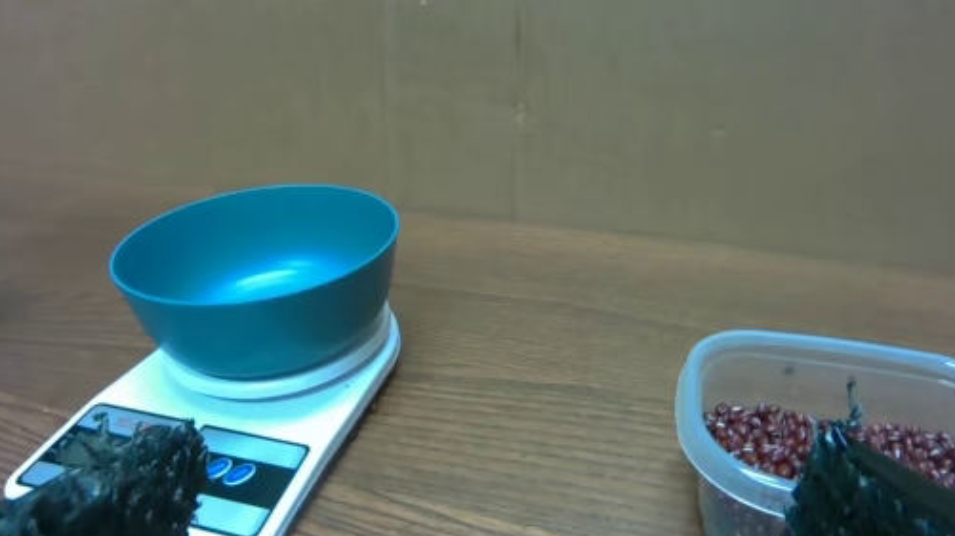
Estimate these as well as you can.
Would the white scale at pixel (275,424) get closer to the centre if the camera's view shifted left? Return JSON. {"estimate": "yes"}
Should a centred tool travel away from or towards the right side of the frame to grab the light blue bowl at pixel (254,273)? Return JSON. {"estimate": "away from"}
